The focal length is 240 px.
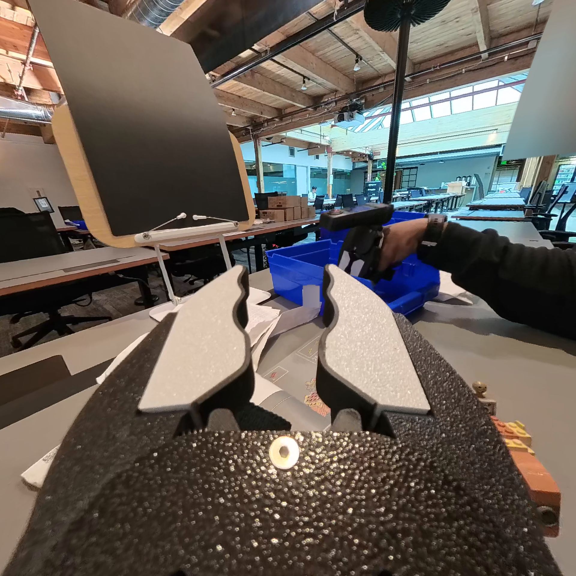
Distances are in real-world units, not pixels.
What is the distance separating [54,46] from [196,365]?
0.621m

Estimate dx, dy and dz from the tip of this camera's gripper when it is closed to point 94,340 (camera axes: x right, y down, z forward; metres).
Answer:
(-0.332, 0.101, 0.272)

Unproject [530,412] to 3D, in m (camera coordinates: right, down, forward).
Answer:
(0.250, 0.129, 0.249)

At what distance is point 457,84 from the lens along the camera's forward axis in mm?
4569

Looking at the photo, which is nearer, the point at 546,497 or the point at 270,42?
the point at 546,497

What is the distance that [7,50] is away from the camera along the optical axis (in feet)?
10.961

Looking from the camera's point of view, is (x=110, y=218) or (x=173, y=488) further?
(x=110, y=218)

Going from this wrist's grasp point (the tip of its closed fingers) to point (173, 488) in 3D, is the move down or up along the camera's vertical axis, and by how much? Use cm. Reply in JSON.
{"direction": "down", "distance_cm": 4.7}

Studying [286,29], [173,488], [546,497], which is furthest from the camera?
[286,29]

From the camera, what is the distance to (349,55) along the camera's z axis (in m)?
4.522

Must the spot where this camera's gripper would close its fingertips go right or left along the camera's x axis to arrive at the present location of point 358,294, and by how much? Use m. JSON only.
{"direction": "right", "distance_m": 0.031}

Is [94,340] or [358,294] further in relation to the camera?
[94,340]

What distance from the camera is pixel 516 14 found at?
3.580 m

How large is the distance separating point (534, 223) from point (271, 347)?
14.051ft

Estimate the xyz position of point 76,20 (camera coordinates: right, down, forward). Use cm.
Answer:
(-36.2, -45.8, 41.4)

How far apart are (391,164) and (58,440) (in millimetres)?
1694

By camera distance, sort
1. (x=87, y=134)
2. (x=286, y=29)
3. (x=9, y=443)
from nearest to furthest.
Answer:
(x=9, y=443)
(x=87, y=134)
(x=286, y=29)

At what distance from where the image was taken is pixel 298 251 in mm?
601

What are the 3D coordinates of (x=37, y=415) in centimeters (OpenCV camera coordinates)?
(-27.9, 14.2, 26.9)

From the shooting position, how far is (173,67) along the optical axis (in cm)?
51.5

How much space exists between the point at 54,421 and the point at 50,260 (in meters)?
1.846

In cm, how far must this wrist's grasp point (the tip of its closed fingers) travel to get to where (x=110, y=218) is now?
42.1

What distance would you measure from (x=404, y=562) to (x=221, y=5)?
3.682 m

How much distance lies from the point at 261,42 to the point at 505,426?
5253 mm

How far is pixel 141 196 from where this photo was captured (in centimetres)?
44.4

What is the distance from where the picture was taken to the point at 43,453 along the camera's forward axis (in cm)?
22.7

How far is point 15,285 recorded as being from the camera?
1.104m
